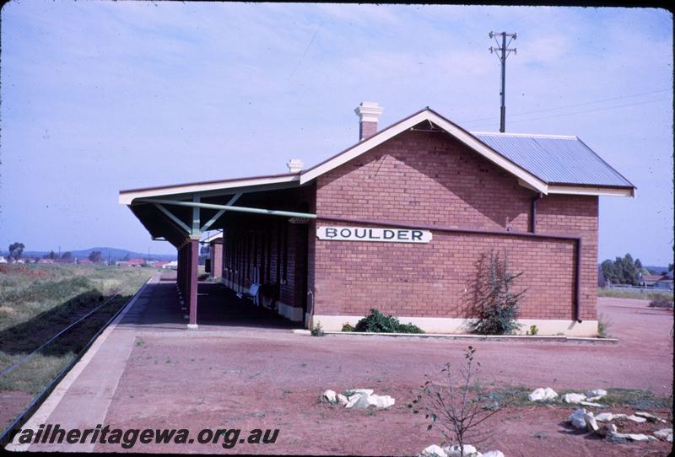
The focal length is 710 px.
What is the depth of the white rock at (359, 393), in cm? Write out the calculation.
Opposite edges: (344, 395), (373, 390)
True span ≈ 34.1 cm
Apparent span = √((373 − 344)² + (395 − 390)²) = 29 px
Depth = focal length × true span ÷ apparent span = 710 × 34.1 ÷ 29 = 834.9 cm
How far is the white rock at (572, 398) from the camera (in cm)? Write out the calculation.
Opposite edges: (562, 397), (585, 399)
True span ≈ 26.2 cm
Apparent span = √((585 − 562)² + (399 − 397)²) = 23 px
Depth = focal length × true span ÷ apparent span = 710 × 26.2 ÷ 23 = 808.8 cm
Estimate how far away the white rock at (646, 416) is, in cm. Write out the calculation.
Opposite edges: (636, 411), (659, 422)
True span ≈ 25.5 cm
Apparent span = √((659 − 636)² + (422 − 411)²) = 25 px
Depth = focal length × true span ÷ apparent span = 710 × 25.5 ÷ 25 = 724.2 cm
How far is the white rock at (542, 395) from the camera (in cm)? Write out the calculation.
Opposite edges: (527, 397), (558, 395)
True span ≈ 35.9 cm
Apparent span = √((558 − 527)² + (397 − 395)²) = 31 px
Depth = focal length × true span ÷ apparent span = 710 × 35.9 ÷ 31 = 822.2 cm
